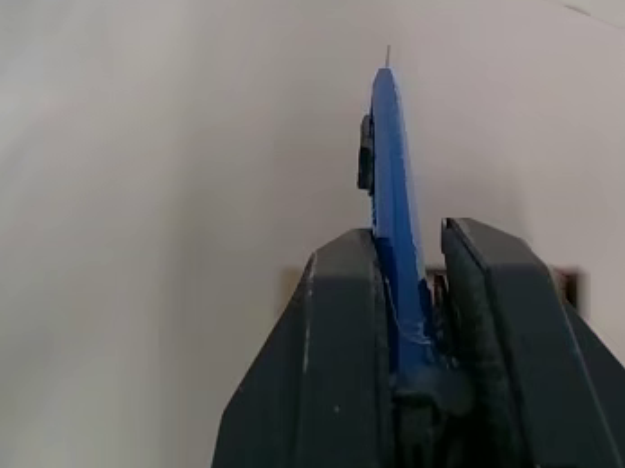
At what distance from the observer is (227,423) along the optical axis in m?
0.063

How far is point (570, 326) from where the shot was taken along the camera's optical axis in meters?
0.067

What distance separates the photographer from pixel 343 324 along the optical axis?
0.068 metres

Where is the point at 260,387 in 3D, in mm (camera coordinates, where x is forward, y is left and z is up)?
(65, 5, -14)

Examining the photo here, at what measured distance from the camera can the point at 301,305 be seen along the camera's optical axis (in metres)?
0.072

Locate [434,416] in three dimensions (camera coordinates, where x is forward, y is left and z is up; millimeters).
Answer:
(66, -11, -17)

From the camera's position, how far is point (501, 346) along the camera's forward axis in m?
0.065

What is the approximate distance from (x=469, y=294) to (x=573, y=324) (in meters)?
0.011

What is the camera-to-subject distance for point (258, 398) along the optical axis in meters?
0.064

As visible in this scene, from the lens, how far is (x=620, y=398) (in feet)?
0.200

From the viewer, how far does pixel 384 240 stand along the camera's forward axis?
86 millimetres

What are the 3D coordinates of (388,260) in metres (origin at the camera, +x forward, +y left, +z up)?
(0.083, -0.009, -0.003)

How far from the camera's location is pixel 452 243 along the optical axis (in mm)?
83
